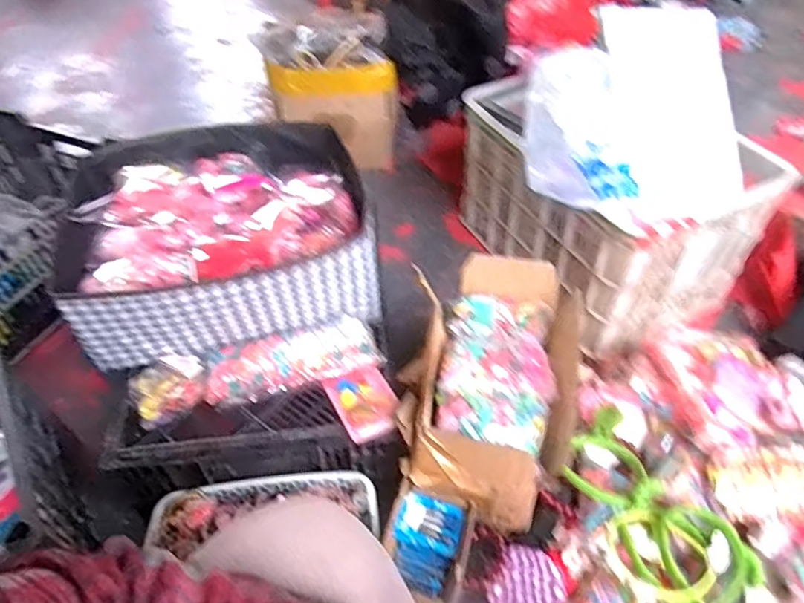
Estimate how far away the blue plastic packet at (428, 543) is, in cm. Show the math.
Edges: (440, 499), (409, 588)
Real size ≈ 12.2 cm
Size in the image = sqrt((440 - 409)^2 + (588 - 499)^2) = 94 px
Focal length ≈ 560 px
Distance from the camera = focal length * real size / size in the image = 560 * 12.2 / 94 = 72.7 cm
